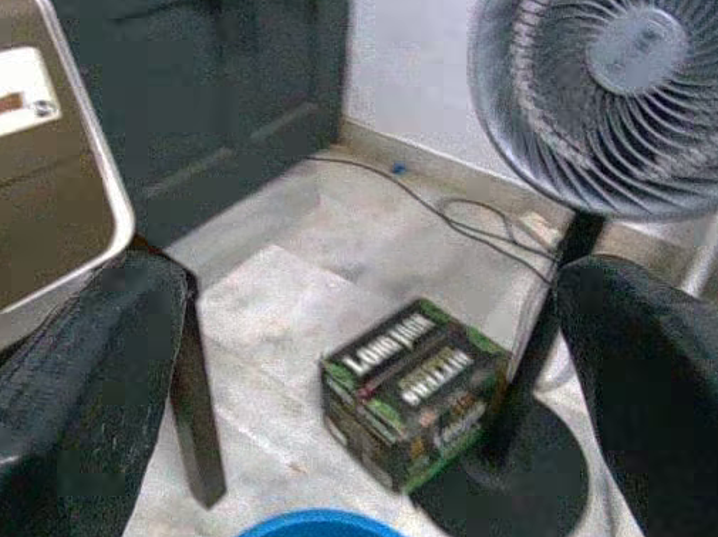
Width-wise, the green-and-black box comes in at 0.268 metres.
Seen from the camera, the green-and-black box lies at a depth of 0.812 metres.
